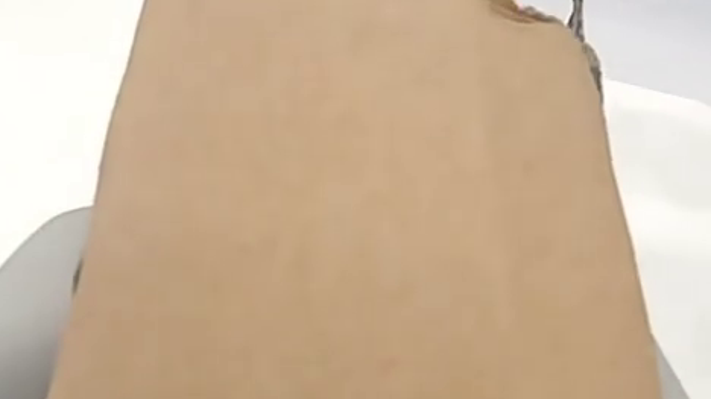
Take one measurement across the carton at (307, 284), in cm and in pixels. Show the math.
Actual size ≈ 7.0 cm
Endpoints: (84, 248), (652, 341)
Size in pixels = sqrt((652 - 84)^2 + (341 - 248)^2) = 576 px
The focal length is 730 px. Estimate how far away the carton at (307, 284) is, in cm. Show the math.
Distance from the camera = focal length * actual size / size in pixels = 730 * 7.0 / 576 = 8.9 cm
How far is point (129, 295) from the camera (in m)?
0.086
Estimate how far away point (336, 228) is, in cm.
9.1
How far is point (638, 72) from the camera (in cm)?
199.0
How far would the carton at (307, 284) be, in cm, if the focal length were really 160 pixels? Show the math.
Distance from the camera = focal length * actual size / size in pixels = 160 * 7.0 / 576 = 1.9 cm
